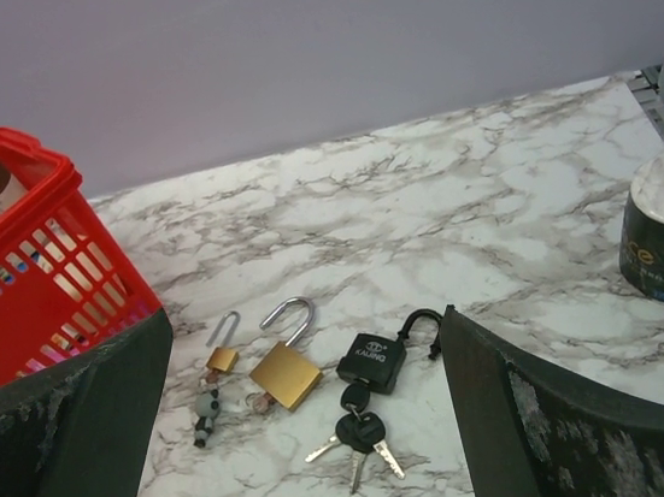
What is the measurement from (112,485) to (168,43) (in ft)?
2.208

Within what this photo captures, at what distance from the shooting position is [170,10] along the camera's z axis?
623mm

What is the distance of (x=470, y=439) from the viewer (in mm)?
121

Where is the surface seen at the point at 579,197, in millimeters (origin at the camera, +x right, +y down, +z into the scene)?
(278, -57, 536)

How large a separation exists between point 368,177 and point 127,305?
35.8cm

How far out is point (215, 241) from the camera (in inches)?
26.89

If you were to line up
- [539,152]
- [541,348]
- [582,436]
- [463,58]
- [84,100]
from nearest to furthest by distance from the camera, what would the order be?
[582,436], [541,348], [539,152], [463,58], [84,100]

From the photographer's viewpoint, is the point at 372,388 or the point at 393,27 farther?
the point at 393,27

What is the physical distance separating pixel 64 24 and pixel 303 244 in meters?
0.445

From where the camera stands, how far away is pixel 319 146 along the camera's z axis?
76.0 centimetres

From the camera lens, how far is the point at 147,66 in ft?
2.250

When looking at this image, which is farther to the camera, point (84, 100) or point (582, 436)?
point (84, 100)

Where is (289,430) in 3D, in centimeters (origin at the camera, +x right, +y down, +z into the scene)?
(-4.2, 17.9, 45.8)

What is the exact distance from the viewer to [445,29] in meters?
0.631

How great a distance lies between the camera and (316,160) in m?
0.739

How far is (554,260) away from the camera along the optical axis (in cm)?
49.3

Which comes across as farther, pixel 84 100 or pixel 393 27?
pixel 84 100

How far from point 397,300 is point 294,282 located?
135mm

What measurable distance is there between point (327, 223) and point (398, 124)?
8.47 inches

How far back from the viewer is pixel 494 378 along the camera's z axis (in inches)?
4.06

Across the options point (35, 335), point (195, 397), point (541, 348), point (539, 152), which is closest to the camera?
point (541, 348)

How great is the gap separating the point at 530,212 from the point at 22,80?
0.747 meters

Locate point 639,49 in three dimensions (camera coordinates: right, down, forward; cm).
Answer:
(41.1, -26.6, 64.3)
